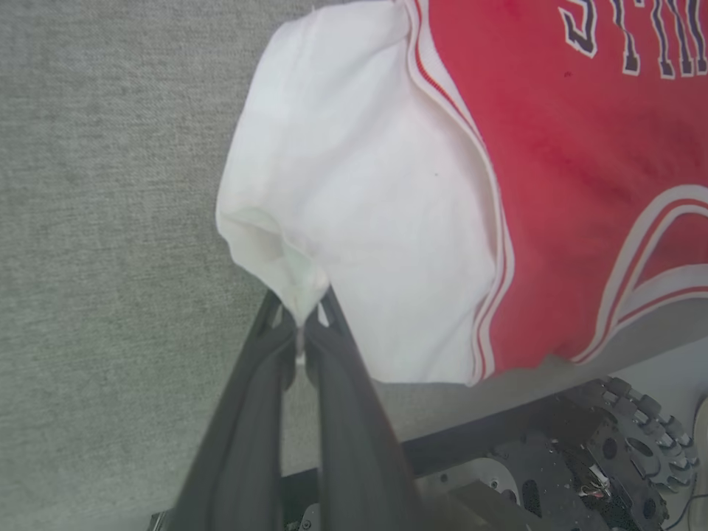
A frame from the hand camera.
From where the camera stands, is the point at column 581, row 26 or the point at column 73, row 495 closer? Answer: The point at column 73, row 495.
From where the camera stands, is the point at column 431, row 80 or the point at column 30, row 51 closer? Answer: The point at column 30, row 51.
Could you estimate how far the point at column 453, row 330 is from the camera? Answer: 15.2 centimeters.
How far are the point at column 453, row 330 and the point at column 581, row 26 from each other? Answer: 16.6 centimeters.
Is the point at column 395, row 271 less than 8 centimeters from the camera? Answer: No.
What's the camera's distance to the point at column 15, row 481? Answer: 10.5 centimeters.
